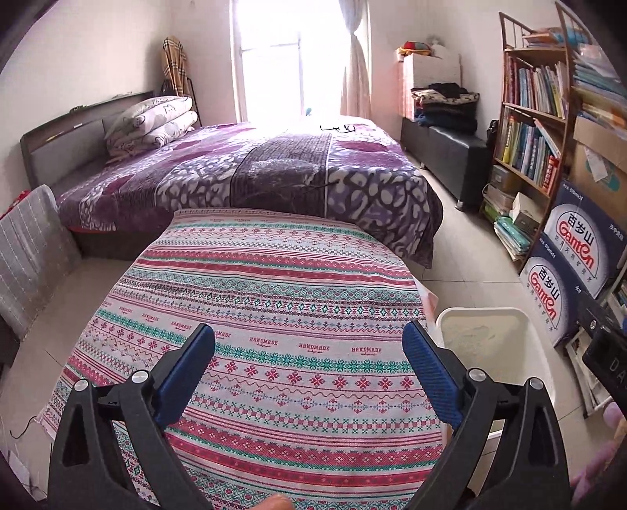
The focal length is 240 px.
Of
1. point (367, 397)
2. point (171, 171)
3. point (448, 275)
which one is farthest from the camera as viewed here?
point (448, 275)

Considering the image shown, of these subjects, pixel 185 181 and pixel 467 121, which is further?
pixel 467 121

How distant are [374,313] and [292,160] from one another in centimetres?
50.5

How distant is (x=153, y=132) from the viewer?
4.118ft

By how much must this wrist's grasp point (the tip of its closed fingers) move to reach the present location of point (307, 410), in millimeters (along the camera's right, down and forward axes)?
(-2, 140, 111)

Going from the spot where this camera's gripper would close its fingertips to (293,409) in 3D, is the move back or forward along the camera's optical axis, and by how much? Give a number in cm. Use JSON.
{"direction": "forward", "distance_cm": 11.3}

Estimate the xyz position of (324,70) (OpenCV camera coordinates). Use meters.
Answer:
(0.165, -1.972, 1.947)

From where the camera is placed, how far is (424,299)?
0.365 meters

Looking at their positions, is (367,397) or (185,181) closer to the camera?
(367,397)

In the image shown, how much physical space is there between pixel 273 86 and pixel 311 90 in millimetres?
425

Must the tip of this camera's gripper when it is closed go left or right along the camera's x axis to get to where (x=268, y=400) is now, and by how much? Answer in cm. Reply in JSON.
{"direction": "left", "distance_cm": 4.8}

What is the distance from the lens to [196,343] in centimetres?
9.0

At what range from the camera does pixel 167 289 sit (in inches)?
15.58

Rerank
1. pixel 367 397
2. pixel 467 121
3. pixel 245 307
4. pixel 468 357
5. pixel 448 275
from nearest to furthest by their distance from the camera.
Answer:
pixel 367 397
pixel 245 307
pixel 468 357
pixel 448 275
pixel 467 121

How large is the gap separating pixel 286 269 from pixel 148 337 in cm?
26.9

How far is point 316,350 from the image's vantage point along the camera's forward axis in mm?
308

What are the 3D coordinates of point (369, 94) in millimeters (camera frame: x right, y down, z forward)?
(602, -1647, 1942)

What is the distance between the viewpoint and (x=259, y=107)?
2.298 meters

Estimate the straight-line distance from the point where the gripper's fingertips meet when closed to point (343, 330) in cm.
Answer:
21.6

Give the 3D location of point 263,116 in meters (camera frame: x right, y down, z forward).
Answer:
(-0.510, -1.630, 2.369)

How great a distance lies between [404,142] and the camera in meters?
2.097

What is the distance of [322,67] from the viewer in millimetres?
1930

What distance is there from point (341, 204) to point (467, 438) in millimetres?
588

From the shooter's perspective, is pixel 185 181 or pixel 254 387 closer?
pixel 254 387

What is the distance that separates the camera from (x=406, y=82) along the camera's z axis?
1.591 metres

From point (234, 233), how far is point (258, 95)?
247.4 centimetres

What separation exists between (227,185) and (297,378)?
53.7 centimetres
